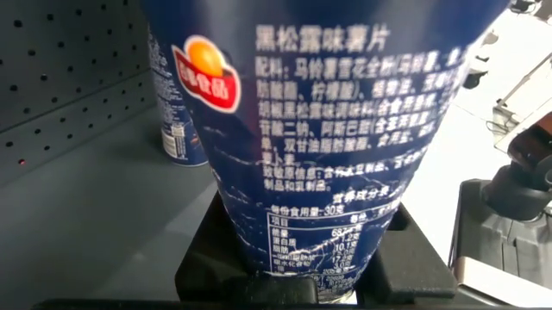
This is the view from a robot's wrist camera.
Question: Please verify whether the lens is less than 0.2 m from the point at (153, 257).
Answer: No

Question: is the point at (104, 30) nearer to camera compared to the point at (527, 157)
Answer: Yes

Question: From the camera, how far is the point at (55, 121)? (Unit: m) Just the number.
Answer: 0.281

Question: Let me know the depth of the point at (541, 296). (Unit: m) Just the number.
Answer: 0.395

